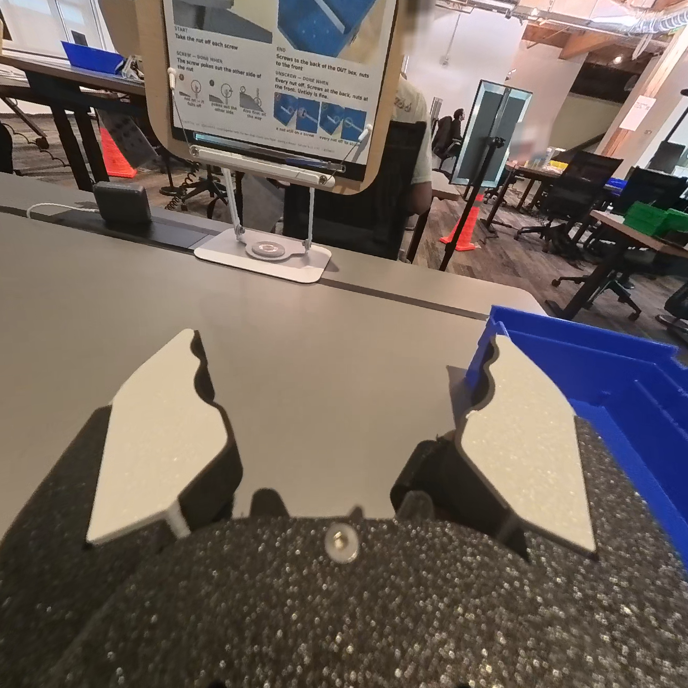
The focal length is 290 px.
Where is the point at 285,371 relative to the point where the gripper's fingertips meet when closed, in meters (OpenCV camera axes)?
(-0.068, 0.041, 0.190)

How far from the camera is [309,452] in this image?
0.264 m

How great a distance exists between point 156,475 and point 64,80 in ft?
8.383

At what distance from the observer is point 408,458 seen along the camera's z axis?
27.5 cm

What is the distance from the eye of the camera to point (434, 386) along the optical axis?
35.8 centimetres

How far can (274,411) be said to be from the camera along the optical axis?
290 mm

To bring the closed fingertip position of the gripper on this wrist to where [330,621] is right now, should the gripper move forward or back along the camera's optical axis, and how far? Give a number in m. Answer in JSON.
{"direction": "back", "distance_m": 0.103}

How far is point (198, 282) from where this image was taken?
1.454 ft

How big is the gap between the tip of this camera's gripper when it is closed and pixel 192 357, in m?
0.070

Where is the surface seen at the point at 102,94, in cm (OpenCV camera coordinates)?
(-137.7, -142.2, 164.4)

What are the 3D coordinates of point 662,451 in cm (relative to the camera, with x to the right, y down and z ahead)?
(33.5, 11.4, 30.5)

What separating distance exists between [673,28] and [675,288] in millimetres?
3909

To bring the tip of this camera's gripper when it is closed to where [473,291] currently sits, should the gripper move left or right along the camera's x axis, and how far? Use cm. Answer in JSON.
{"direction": "right", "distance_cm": 26.8}

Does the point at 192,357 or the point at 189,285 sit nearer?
the point at 192,357

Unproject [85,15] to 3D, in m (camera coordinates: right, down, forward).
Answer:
(-4.345, -5.525, 4.851)

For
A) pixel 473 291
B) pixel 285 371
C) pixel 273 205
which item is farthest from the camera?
pixel 273 205

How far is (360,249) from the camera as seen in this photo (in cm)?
118.8

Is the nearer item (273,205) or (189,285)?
(189,285)

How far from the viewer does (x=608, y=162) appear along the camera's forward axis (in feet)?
9.687

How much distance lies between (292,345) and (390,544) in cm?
33.0

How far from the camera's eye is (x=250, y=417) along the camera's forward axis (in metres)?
0.279

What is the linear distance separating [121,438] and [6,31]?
6404 mm

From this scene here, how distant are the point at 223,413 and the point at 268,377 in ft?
0.821

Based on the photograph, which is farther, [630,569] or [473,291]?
[473,291]

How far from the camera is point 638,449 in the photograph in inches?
12.87

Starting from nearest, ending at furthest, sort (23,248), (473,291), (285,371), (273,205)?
1. (285,371)
2. (23,248)
3. (473,291)
4. (273,205)

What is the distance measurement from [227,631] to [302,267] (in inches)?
20.70
